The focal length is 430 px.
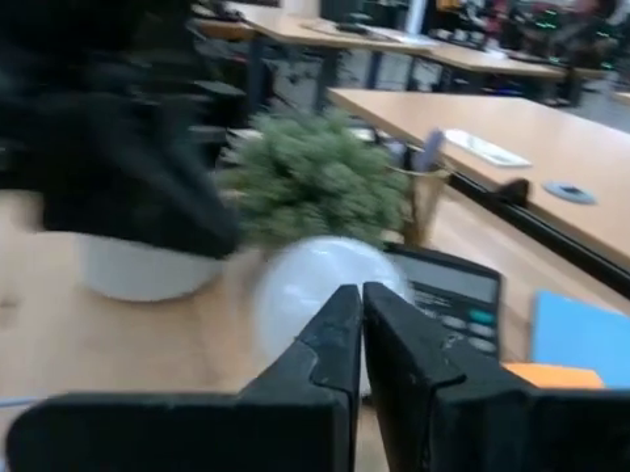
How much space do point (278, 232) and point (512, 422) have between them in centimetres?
27.1

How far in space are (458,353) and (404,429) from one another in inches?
0.72

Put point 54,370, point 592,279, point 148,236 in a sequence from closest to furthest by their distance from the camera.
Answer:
point 148,236 < point 54,370 < point 592,279

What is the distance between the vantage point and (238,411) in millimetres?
35

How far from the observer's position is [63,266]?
1.181ft

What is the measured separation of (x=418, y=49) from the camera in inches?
78.71

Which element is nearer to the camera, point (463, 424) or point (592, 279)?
point (463, 424)

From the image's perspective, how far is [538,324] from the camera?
35.9cm

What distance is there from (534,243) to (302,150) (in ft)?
1.122

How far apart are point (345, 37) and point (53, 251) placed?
1.649 m

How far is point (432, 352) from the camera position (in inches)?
2.71

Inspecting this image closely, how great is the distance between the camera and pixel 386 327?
0.273 ft

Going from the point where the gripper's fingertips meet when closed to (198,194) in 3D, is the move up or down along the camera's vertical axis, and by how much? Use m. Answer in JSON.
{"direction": "up", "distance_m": 0.035}

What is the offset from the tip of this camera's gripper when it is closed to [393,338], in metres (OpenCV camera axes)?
(0.002, 0.000, -0.031)

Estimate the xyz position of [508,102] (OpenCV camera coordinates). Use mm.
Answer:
(576, -397, 1258)

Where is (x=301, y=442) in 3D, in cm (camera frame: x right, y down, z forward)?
(-0.1, 1.7, 3.5)

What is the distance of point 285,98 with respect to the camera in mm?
3013

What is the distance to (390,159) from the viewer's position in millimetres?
358

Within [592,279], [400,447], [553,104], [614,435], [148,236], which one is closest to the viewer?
[614,435]

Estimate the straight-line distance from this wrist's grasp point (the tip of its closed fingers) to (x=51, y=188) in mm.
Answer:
125

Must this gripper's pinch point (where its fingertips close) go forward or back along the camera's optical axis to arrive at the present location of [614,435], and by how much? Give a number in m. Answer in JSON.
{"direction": "back", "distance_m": 0.074}

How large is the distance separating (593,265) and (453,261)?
213mm

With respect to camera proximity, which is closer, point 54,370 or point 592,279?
point 54,370

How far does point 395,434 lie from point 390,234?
1.150ft

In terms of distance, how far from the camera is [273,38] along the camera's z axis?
1537 mm

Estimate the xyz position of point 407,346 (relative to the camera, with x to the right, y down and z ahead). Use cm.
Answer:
(1.6, 1.9, 7.2)

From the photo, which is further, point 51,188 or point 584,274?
point 584,274
